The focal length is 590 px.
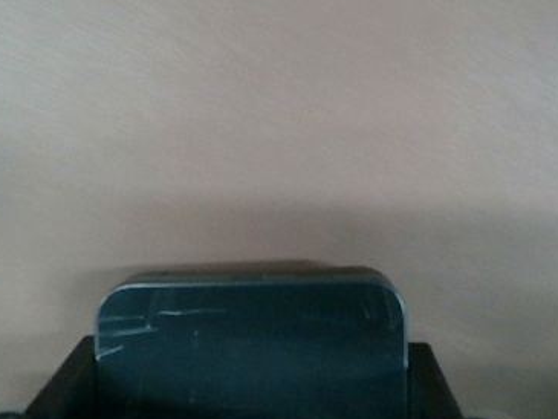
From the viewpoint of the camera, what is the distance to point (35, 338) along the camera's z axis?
0.542 feet

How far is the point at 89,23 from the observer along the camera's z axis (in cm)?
15.7

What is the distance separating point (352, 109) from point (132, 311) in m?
0.078

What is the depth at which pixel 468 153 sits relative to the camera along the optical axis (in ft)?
0.549

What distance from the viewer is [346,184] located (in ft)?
0.545

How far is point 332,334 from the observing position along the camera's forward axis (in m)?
0.146

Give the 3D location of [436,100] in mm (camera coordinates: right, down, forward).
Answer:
(45, -31, 165)

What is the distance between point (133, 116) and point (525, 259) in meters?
0.119

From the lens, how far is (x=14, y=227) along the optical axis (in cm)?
16.2

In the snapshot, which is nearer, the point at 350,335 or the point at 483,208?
the point at 350,335

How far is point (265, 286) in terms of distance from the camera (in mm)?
146

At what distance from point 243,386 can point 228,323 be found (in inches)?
0.61

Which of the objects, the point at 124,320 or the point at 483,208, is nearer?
the point at 124,320

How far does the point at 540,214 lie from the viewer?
0.171 meters

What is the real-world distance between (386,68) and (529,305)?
0.265 ft

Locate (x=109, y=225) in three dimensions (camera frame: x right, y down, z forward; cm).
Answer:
(-4.6, 0.4, 16.3)

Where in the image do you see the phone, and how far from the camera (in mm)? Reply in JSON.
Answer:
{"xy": [251, 354], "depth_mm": 147}
